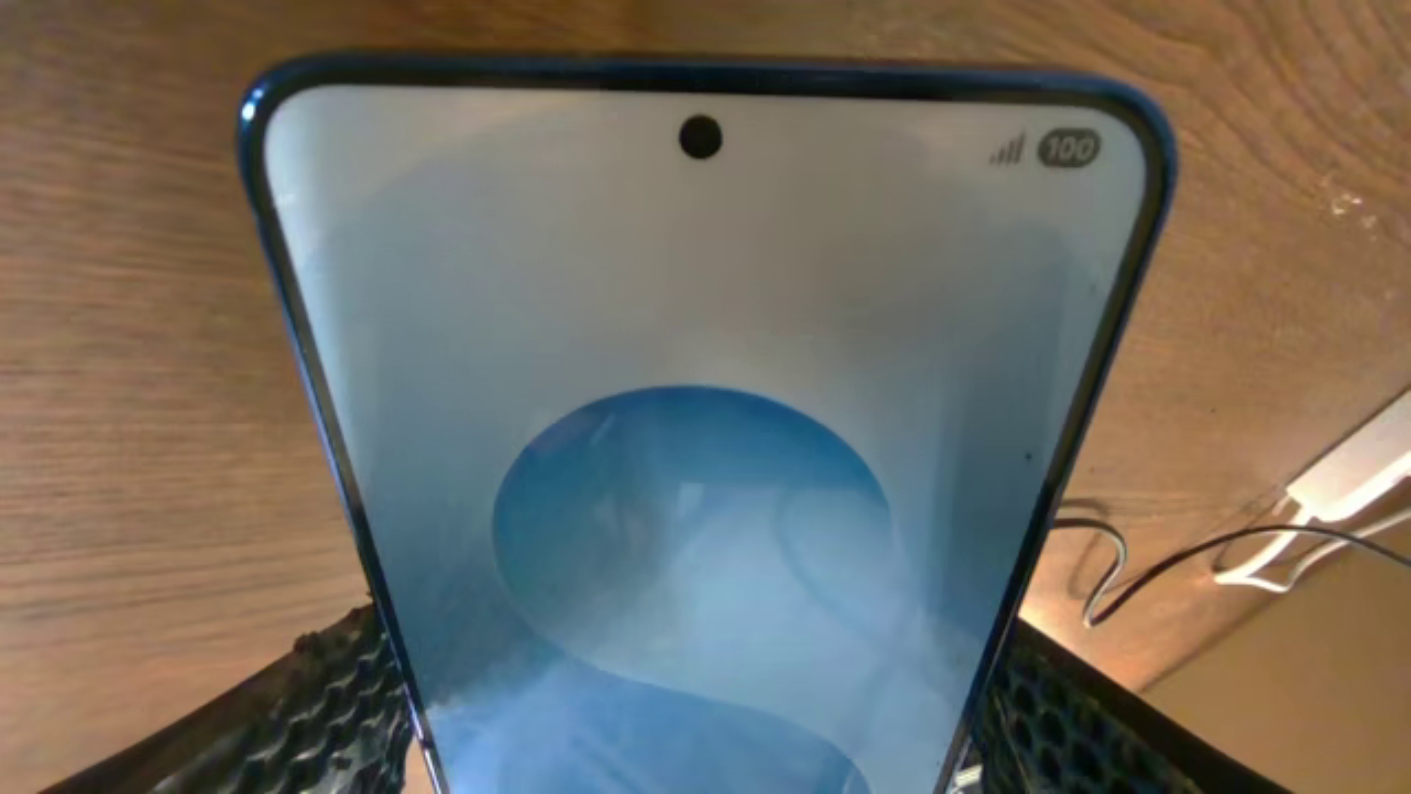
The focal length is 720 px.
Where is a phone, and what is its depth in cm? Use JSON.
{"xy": [708, 301], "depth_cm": 6.1}
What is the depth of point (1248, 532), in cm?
45.1
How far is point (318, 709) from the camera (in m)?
0.075
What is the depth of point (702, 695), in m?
0.087
